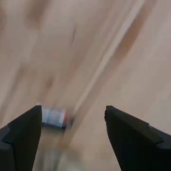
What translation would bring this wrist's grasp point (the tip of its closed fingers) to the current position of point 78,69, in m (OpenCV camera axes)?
(-0.002, -0.040, 0.088)

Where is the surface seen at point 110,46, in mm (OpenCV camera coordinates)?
(30, -49, 201)

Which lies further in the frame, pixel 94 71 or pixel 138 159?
pixel 94 71

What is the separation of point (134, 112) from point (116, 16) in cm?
13.7

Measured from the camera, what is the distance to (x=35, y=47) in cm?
17.5

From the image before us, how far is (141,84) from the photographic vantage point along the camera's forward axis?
0.755 ft

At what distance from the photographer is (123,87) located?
0.224 m

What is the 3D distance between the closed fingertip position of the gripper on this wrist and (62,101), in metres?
0.098

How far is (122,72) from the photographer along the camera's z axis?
21.6 centimetres

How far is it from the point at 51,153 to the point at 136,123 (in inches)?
7.12

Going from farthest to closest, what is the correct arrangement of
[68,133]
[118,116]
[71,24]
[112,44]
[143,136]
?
[68,133] → [112,44] → [71,24] → [118,116] → [143,136]

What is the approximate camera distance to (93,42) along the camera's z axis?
0.193 m

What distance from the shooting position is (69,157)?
235 millimetres

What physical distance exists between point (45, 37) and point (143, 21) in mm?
123

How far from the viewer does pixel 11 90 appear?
0.181 metres

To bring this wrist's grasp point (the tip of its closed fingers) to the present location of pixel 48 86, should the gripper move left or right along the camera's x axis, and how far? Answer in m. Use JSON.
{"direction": "left", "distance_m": 0.040}

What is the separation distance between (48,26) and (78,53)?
0.048m

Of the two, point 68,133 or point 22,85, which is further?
point 68,133

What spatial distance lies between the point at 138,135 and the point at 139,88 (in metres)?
0.169

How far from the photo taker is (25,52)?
0.173 metres

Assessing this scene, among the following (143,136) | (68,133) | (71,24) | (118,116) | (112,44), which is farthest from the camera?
(68,133)

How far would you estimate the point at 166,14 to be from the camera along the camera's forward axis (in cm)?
20.9

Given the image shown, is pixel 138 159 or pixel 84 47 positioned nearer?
pixel 138 159

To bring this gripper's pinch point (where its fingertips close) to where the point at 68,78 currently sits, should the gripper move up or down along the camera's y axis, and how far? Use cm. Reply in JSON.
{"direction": "up", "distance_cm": 2.8}

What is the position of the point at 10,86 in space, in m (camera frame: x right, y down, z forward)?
(-0.093, 0.001, 0.179)

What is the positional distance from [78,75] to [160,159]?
0.496ft

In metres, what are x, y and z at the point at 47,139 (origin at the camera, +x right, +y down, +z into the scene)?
(-0.055, 0.077, 0.215)
